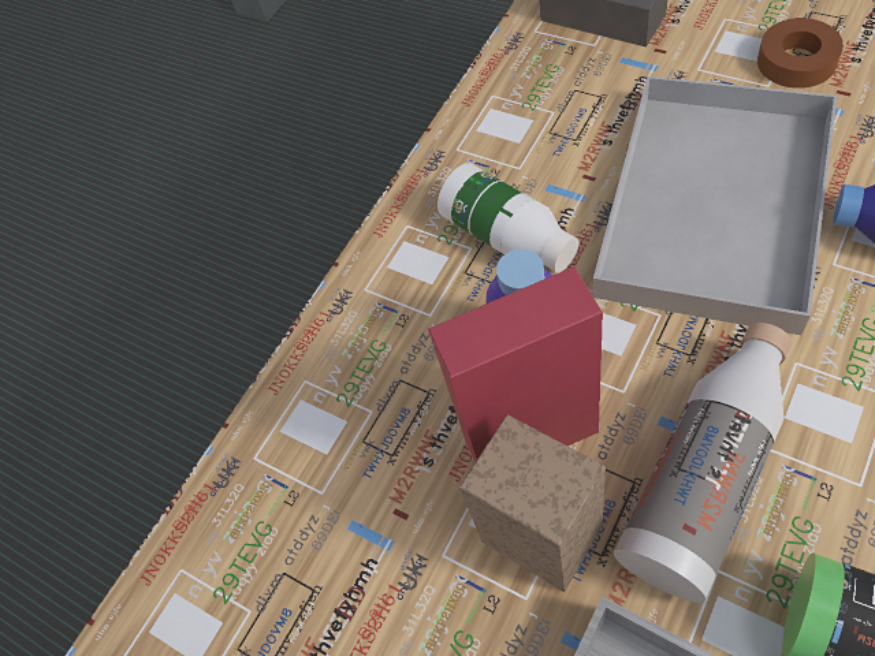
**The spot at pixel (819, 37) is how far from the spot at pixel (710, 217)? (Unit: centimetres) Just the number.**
20.5

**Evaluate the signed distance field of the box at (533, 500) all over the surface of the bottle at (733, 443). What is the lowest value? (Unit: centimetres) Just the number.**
1.6

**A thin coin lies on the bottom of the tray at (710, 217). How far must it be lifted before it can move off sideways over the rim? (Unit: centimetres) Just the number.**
2.5

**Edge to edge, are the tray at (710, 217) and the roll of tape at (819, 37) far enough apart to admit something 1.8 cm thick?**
Yes

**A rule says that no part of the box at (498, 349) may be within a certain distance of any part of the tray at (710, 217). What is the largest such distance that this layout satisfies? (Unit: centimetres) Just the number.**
8.3

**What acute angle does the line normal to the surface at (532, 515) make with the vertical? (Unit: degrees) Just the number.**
0

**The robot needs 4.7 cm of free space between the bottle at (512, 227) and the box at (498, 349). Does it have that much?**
Yes

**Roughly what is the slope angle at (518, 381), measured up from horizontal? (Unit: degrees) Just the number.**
90

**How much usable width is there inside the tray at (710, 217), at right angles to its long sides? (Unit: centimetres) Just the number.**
14.6

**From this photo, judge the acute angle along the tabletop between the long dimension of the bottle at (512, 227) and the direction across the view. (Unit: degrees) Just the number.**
42

